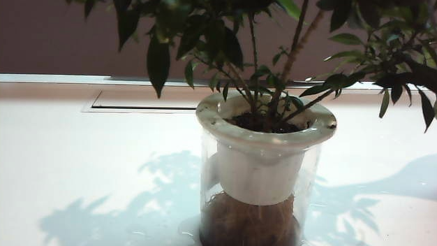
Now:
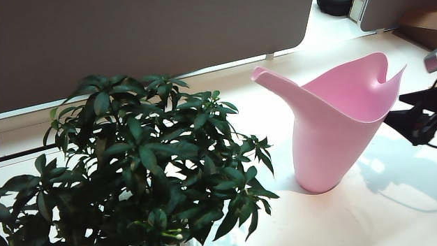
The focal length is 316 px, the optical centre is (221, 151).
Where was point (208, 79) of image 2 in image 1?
hidden
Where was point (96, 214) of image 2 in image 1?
out of view
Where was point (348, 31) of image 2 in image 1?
out of view
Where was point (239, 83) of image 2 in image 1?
[363, 100]
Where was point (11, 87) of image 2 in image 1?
[130, 49]
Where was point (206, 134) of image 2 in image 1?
out of view
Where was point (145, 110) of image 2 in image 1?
out of view
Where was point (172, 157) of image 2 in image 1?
out of view
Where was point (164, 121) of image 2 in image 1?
out of view
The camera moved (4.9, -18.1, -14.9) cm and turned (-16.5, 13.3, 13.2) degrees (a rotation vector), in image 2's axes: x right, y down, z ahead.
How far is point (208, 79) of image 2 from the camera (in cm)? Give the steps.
In image 1: hidden, so can't triangulate
Estimated depth ≈ 83.6 cm
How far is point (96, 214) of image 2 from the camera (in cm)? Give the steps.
In image 1: out of view, so can't triangulate
Estimated depth ≈ 26.6 cm
